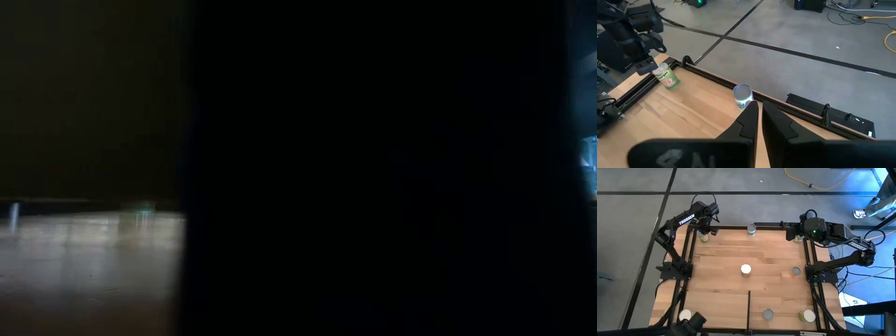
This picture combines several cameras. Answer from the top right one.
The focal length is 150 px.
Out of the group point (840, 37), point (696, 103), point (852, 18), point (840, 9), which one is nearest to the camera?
point (696, 103)

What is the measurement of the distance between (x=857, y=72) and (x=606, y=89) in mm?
2734

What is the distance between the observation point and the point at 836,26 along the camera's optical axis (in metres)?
2.174

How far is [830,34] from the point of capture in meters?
2.075

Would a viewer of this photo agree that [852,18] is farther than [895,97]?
Yes

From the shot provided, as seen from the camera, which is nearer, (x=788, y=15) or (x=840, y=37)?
(x=840, y=37)

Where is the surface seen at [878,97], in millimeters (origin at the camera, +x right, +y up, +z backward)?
(1234, -133, -1394)

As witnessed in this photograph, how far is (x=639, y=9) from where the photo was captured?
0.403 meters

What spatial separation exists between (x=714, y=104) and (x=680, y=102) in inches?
5.94

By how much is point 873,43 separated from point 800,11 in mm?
1247

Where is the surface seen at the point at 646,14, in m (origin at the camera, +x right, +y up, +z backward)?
(-0.272, 0.188, -0.409)

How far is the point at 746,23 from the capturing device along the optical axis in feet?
8.533

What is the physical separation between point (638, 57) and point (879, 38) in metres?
2.501

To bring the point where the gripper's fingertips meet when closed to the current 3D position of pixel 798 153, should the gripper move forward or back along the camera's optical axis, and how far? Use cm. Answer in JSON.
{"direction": "back", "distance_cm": 6.0}

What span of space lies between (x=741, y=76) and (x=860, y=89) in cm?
124.0

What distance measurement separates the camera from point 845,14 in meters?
2.327

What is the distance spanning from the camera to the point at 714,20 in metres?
2.873

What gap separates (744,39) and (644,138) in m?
2.008

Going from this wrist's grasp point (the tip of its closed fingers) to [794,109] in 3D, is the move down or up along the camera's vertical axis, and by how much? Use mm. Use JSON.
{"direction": "down", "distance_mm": 68}

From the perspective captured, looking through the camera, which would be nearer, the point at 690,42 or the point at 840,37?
the point at 840,37

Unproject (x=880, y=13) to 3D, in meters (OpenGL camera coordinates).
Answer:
(1.959, 1.020, -2.196)

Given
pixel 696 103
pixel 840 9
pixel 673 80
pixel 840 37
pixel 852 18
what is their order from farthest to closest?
pixel 840 9
pixel 852 18
pixel 840 37
pixel 673 80
pixel 696 103

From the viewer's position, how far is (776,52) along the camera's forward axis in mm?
2005

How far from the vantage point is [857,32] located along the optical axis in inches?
79.08

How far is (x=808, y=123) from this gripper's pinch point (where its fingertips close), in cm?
42.1

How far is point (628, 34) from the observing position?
0.414 meters

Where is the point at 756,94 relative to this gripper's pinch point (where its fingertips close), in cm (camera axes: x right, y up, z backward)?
(2.7, -2.2, -44.9)
